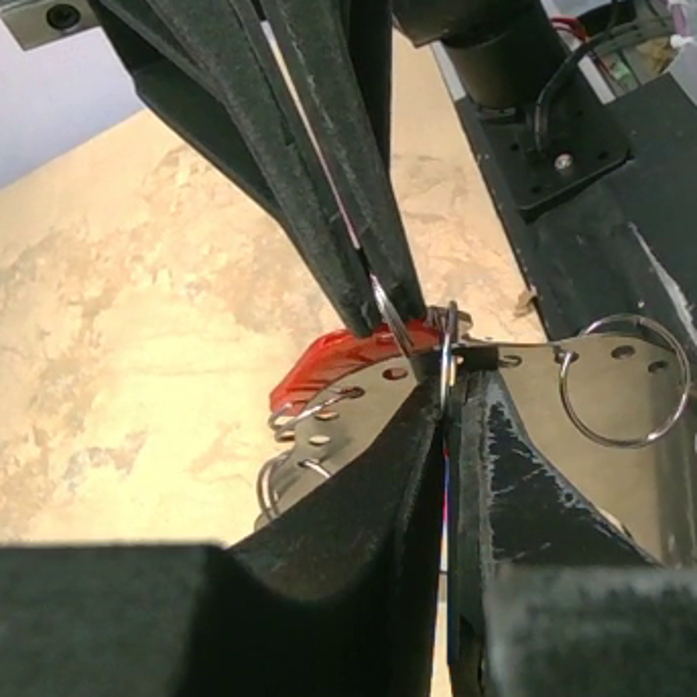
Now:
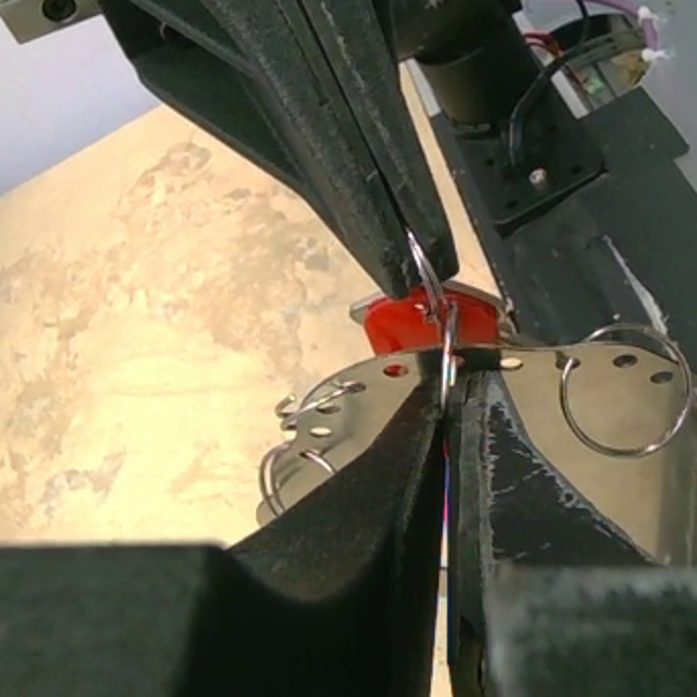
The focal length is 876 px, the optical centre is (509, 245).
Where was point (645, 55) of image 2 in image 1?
[673, 42]
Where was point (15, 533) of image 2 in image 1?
[36, 511]
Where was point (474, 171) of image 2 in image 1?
[499, 156]
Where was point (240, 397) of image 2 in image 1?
[261, 378]
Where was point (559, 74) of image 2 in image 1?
[586, 59]
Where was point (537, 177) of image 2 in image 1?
[563, 163]
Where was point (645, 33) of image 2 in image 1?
[673, 19]
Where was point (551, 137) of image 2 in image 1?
[578, 122]
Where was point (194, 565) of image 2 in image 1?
on the gripper
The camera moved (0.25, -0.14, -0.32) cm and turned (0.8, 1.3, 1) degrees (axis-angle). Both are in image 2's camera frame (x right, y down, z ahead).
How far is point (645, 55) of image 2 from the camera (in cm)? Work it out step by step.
Same point in image 1: (673, 42)
Lens distortion: small
Corrected for the turn = (673, 42) rotated by (-0.8, -1.3, -1) degrees = (649, 53)
Shift in x = 649 - 645 = 4 px, too small to triangulate
Estimated depth: about 52.3 cm
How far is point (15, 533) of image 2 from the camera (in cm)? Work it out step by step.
Same point in image 1: (36, 511)
Lens distortion: small
Corrected for the turn = (36, 511) rotated by (-0.8, -1.3, -1) degrees = (13, 536)
Shift in y = 536 - 533 = 3 px, too small to triangulate
Estimated depth: about 48.7 cm
